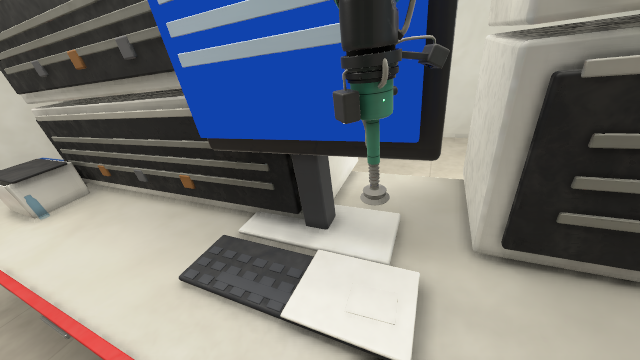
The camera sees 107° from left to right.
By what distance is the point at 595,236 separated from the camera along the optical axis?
1.534ft

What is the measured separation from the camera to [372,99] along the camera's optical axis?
0.281 metres

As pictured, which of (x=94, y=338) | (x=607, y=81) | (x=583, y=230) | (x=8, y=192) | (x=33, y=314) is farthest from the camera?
(x=33, y=314)

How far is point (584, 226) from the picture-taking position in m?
0.467

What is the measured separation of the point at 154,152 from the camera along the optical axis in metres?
0.938

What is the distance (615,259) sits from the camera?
1.553 feet

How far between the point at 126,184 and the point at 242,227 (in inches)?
30.52

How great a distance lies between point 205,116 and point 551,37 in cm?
70.2

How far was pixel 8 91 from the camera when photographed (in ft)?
9.349

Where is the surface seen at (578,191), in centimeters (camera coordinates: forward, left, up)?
(44.3, -47.5, -2.1)

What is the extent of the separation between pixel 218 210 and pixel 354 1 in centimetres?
90.7

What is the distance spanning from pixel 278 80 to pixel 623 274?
81.7cm

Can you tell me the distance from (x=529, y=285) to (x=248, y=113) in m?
0.733

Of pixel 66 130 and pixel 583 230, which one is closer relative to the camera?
pixel 583 230

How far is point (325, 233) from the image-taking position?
0.737 m

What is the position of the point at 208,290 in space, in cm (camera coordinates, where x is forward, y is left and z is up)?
(61.2, 28.3, -28.1)

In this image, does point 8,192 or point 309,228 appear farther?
point 8,192

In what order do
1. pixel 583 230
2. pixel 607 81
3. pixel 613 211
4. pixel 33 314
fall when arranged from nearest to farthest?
pixel 607 81, pixel 613 211, pixel 583 230, pixel 33 314

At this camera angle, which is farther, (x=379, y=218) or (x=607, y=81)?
(x=379, y=218)

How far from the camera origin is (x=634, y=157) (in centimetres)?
39.0

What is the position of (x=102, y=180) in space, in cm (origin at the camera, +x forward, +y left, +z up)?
(126.1, 113.7, -0.3)

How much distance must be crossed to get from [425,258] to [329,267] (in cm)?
25.3

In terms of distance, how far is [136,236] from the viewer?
2.912 ft
